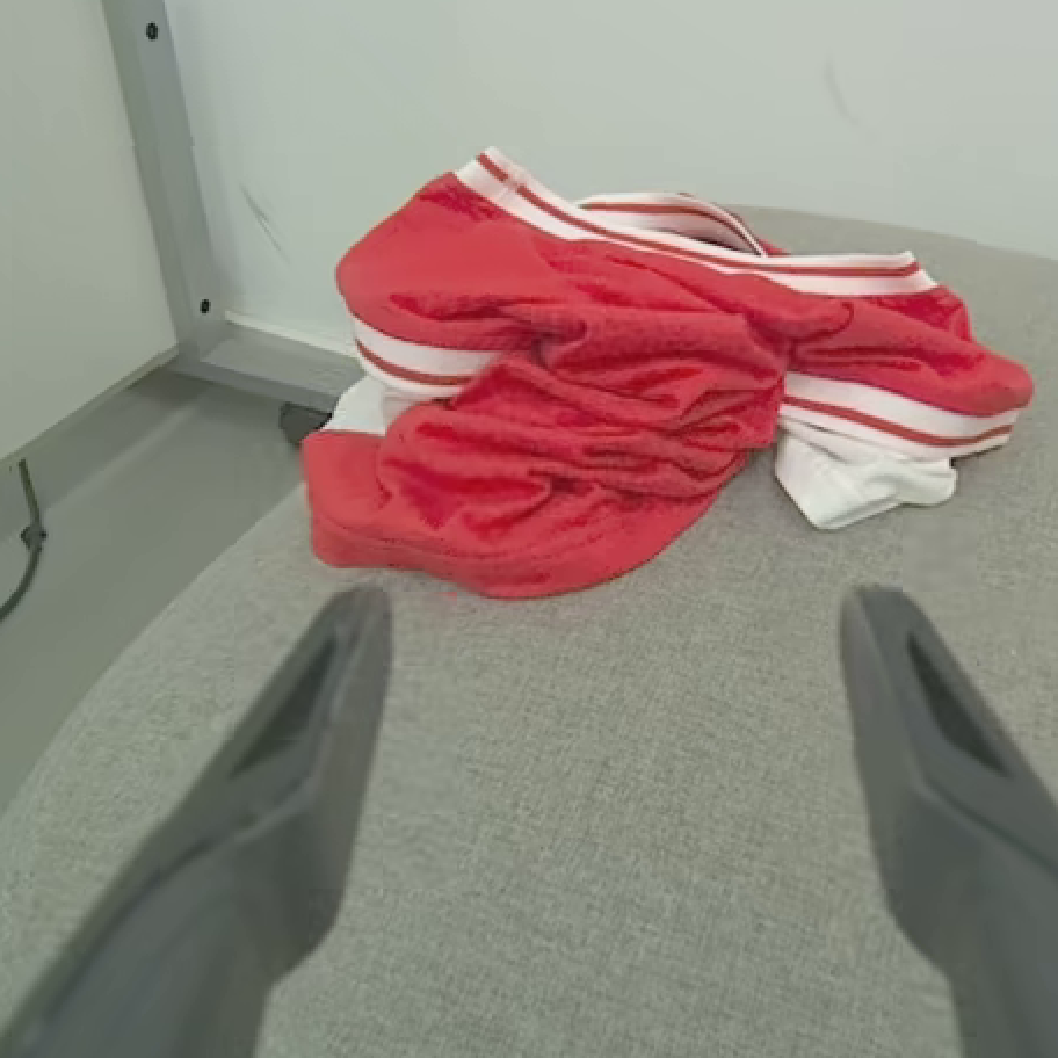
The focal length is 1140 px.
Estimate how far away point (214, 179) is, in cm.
91.8
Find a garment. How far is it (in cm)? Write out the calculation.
Position in the image: (611, 346)
Opposite edges: (357, 346), (951, 461)
Apparent size = √((951 - 357)² + (461 - 346)²) = 605 px
Actual size ≈ 18.8 cm
Depth = focal length · actual size / apparent size = 1140 · 18.8 / 605 = 35.4 cm
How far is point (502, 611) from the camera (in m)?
0.33
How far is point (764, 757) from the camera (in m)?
0.29
